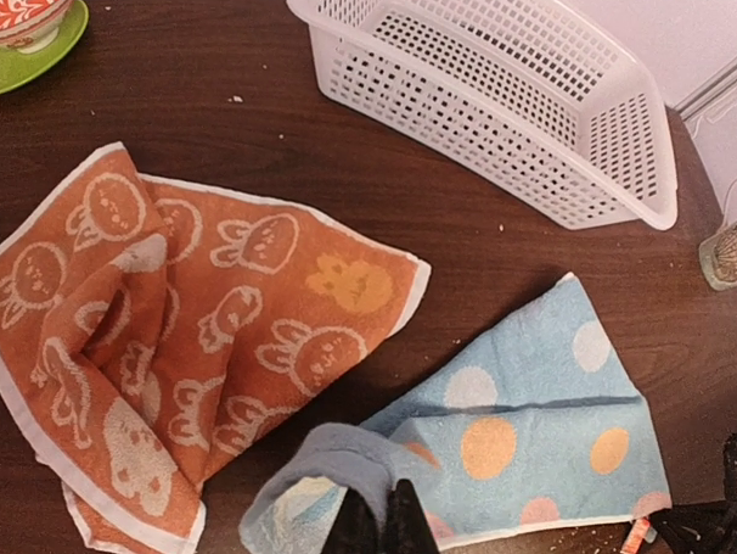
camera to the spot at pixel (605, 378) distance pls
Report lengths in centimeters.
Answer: 31.1
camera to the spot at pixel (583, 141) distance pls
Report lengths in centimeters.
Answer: 41.0
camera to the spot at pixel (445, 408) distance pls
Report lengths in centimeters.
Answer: 26.6
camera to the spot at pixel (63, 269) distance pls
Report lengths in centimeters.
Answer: 22.9
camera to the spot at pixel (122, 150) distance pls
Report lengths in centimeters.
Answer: 24.1
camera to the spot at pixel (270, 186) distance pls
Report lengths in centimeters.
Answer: 29.4
